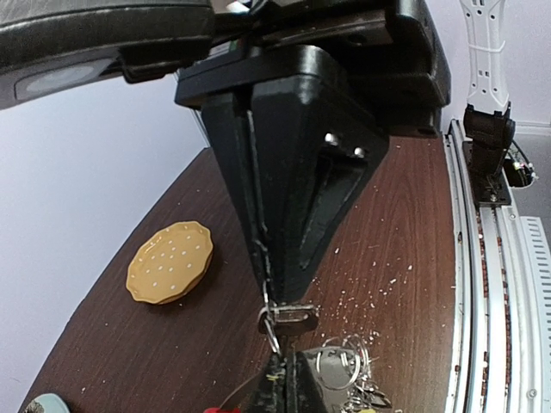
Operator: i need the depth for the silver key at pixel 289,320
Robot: 4.1 inches.
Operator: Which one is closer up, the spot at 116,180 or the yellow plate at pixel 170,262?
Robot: The yellow plate at pixel 170,262.
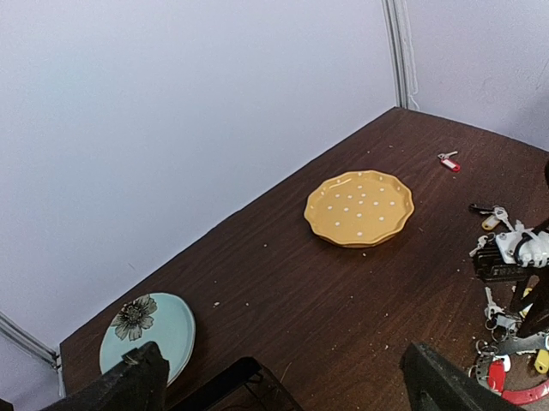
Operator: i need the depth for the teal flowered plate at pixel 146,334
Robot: 16.8 inches.
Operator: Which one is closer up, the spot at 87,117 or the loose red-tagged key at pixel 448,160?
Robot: The spot at 87,117.
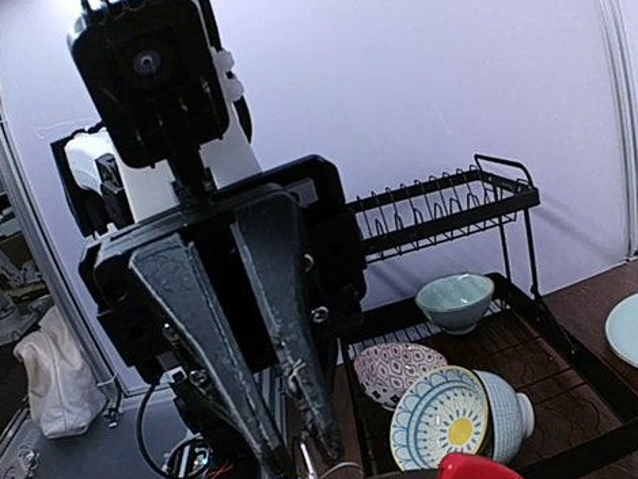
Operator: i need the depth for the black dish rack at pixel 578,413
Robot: 17.2 inches.
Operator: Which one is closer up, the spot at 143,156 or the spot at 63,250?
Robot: The spot at 143,156.
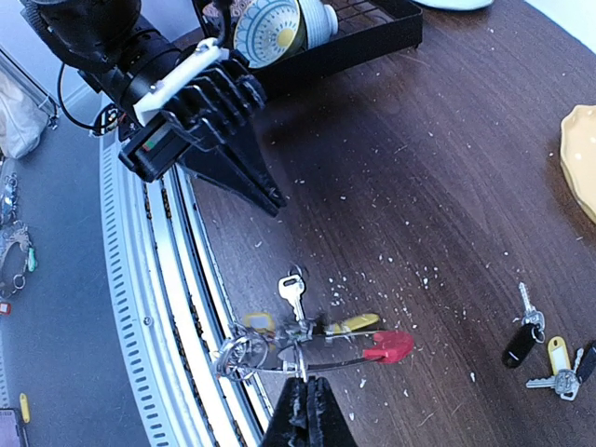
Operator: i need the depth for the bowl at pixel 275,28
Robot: 16.2 inches.
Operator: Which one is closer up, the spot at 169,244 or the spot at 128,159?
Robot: The spot at 128,159.
